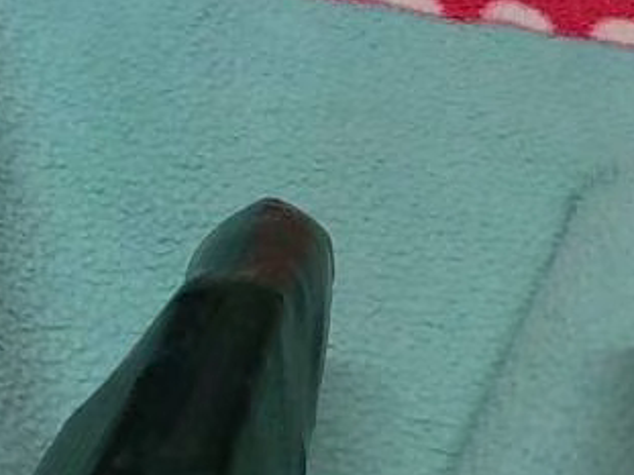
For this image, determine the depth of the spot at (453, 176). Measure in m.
0.156m
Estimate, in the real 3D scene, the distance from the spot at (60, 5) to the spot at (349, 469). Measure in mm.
107mm
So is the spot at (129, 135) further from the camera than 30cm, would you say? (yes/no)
no
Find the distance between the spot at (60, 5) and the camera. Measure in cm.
16.8cm
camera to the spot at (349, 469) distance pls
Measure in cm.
12.2cm
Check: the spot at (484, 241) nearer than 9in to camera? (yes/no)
yes
